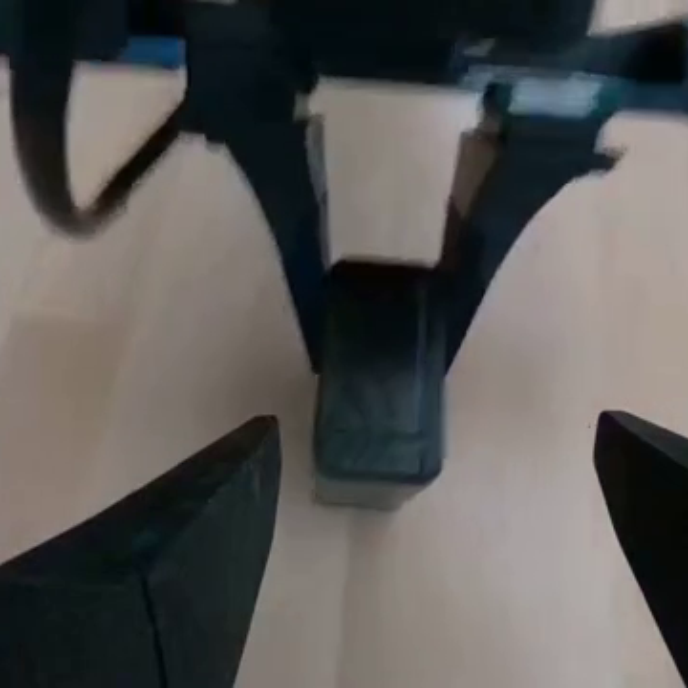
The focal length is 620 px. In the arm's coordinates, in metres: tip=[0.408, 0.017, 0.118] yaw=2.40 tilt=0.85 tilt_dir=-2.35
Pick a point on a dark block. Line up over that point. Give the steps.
Dark block: at (383, 346)
Spot straight below the gripper: (391, 557)
Error right in the image ≈ -0.007 m
Error up in the image ≈ 0.039 m
Image right, in the arm's axes = (cos(yaw), sin(yaw)) = (cos(2.40), sin(2.40)) = (-0.737, 0.675)
Image up, in the arm's axes = (-sin(yaw), cos(yaw)) = (-0.675, -0.737)
Move = error right * image right + error up * image up = -0.007 * (-0.737, 0.675) + 0.039 * (-0.675, -0.737) = (-0.021, -0.033) m
Target = tip + move = (0.408, 0.017) + (-0.021, -0.033) = (0.387, -0.016) m
Distance to move = sqrt((-0.021)^2 + (-0.033)^2) = 0.039 m
Lined up already (within 0.02 m)? 0.039 >= 0.02, so no
